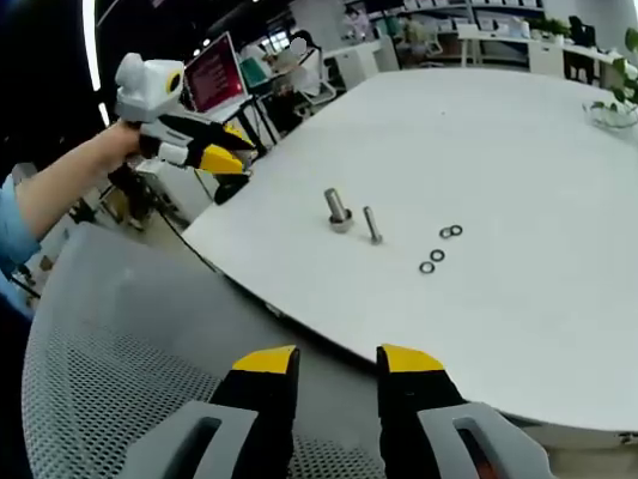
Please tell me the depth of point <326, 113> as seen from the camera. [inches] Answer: 32.9 inches.
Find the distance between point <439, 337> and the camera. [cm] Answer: 22.2 centimetres.
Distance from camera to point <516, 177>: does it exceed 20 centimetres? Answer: Yes.
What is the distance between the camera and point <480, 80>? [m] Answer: 0.640 metres.
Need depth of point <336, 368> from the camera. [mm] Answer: 247 millimetres.
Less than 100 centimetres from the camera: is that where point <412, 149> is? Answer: Yes.
